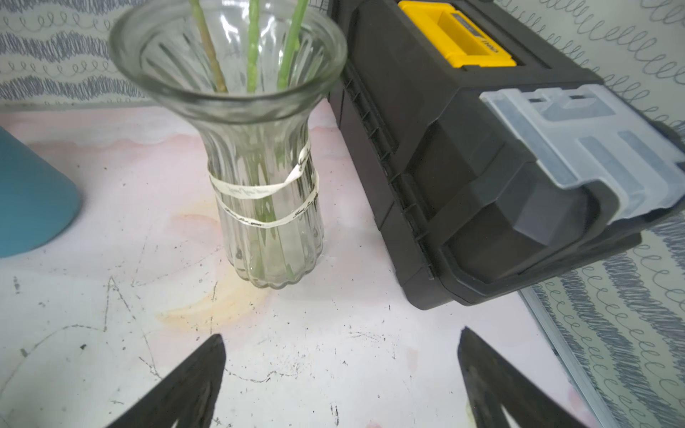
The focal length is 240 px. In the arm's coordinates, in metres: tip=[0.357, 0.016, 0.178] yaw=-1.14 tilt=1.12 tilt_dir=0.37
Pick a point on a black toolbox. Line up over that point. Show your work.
Black toolbox: pixel (460, 192)
Going straight down, the gripper lands at: (317, 379)
Error right in the image ≈ 0.077 m
Error up in the image ≈ 0.087 m
Image right, in the arm's axes = (cos(yaw), sin(yaw)) = (cos(-1.14), sin(-1.14)) = (0.418, -0.909)
Image up, in the arm's axes = (-sin(yaw), cos(yaw)) = (0.909, 0.418)
Move = error right · image right + error up · image up = 0.077 · (0.418, -0.909) + 0.087 · (0.909, 0.418) = (0.111, -0.034) m
Goal = tip + move = (0.357, 0.016) + (0.111, -0.034) = (0.468, -0.018) m
Distance to move = √(0.111² + (-0.034)²) = 0.116 m
Lined up to begin with (within 0.02 m)? 0.116 ≥ 0.02, so no
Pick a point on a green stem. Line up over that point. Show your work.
Green stem: pixel (253, 30)
Going straight down, the gripper lands at: (317, 379)
Error right in the image ≈ -0.059 m
Error up in the image ≈ 0.138 m
Image right, in the arm's axes = (cos(yaw), sin(yaw)) = (cos(-1.14), sin(-1.14)) = (0.418, -0.909)
Image up, in the arm's axes = (-sin(yaw), cos(yaw)) = (0.909, 0.418)
Move = error right · image right + error up · image up = -0.059 · (0.418, -0.909) + 0.138 · (0.909, 0.418) = (0.101, 0.111) m
Goal = tip + move = (0.357, 0.016) + (0.101, 0.111) = (0.458, 0.127) m
Distance to move = √(0.101² + 0.111²) = 0.150 m
Lined up to begin with (within 0.02 m)? 0.150 ≥ 0.02, so no
